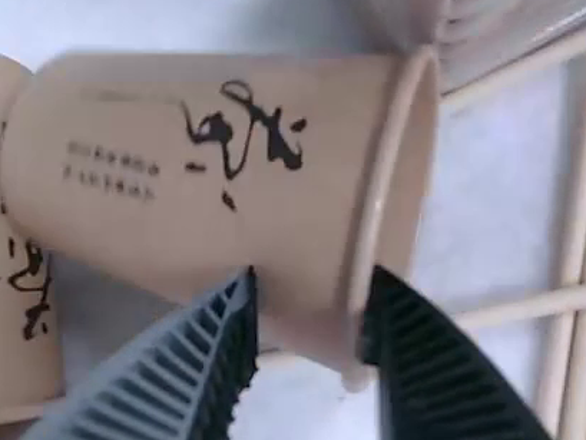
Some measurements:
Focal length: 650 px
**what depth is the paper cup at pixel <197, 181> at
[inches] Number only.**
4.9

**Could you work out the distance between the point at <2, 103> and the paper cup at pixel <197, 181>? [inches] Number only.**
2.2

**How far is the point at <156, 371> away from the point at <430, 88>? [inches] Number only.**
3.4

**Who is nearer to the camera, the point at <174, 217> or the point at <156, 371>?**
point at <156, 371>

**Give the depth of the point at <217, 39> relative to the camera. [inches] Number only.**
6.8

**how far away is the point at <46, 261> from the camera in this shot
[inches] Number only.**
6.1

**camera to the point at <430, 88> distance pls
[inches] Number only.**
5.7

